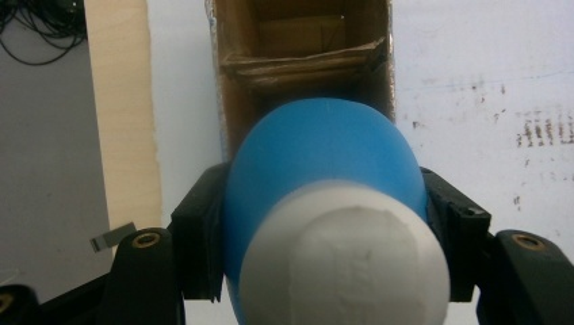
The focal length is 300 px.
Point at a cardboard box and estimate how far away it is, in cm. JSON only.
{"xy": [302, 49], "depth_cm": 33.5}
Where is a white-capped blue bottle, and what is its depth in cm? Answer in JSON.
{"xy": [336, 257], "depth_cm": 5.2}
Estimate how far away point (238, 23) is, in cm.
23.2
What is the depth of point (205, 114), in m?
0.35
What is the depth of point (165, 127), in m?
0.36
